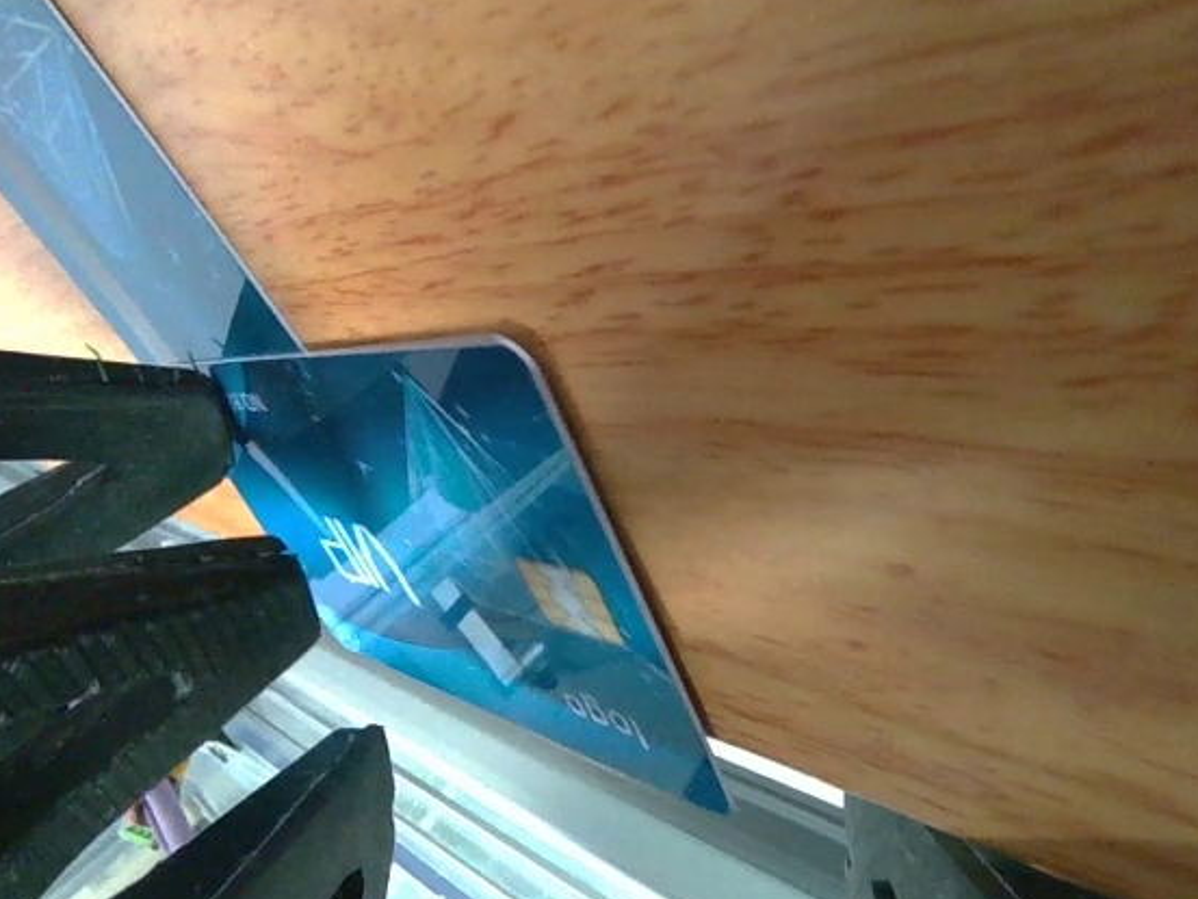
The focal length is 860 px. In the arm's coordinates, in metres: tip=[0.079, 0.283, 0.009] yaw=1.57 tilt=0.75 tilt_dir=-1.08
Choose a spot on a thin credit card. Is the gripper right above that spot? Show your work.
Thin credit card: at (419, 477)
Spot straight below the gripper: (627, 764)
Offset right in the picture: about -0.027 m
Offset up in the picture: about 0.030 m
Picture right, in the arm's axes = (cos(yaw), sin(yaw)) = (cos(1.57), sin(1.57)) = (0.001, 1.000)
Picture up, in the arm's axes = (-sin(yaw), cos(yaw)) = (-1.000, 0.001)
Move = offset right * picture right + offset up * picture up = -0.027 * (0.001, 1.000) + 0.030 * (-1.000, 0.001) = (-0.030, -0.027) m
Goal = tip + move = (0.079, 0.283) + (-0.030, -0.027) = (0.049, 0.256) m
Length of the move = sqrt((-0.030)^2 + (-0.027)^2) = 0.040 m
Lined up (within 0.02 m)? 0.040 >= 0.02, so no
